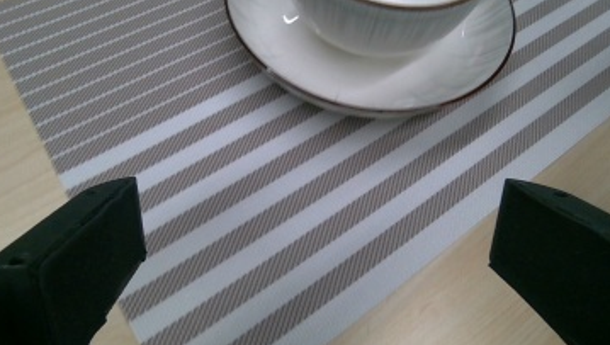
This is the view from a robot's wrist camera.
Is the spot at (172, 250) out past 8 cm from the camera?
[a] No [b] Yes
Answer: b
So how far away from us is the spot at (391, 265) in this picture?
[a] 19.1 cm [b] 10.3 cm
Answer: a
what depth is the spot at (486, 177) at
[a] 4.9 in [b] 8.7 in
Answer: b
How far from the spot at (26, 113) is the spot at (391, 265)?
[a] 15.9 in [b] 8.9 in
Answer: b
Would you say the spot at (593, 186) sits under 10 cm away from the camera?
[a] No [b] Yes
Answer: a
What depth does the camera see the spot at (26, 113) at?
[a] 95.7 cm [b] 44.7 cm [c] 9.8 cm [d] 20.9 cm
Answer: d
